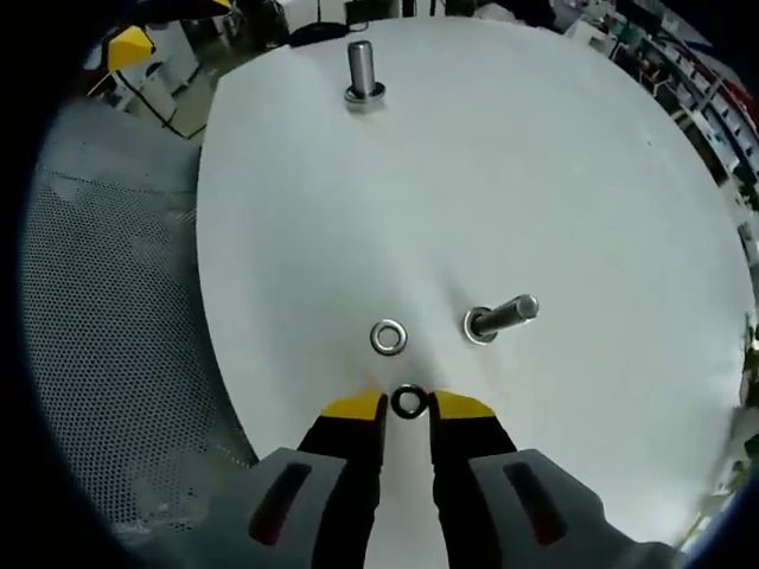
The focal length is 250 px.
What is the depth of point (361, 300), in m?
0.138
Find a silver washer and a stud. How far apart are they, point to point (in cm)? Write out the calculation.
Silver washer: at (389, 337), depth ≈ 13.2 cm
Stud: at (362, 74), depth ≈ 14.9 cm
Gap in the image plane ≈ 19.8 cm
Depth gap = 14.9 - 13.2 = 1.7 cm
Total distance = √(gap in the image plane² + depth gap²) = √(19.8² + 1.7²) = 19.9 cm
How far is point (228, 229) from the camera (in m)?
0.155
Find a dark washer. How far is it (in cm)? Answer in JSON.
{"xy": [408, 402], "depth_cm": 12.2}
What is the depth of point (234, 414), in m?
0.126
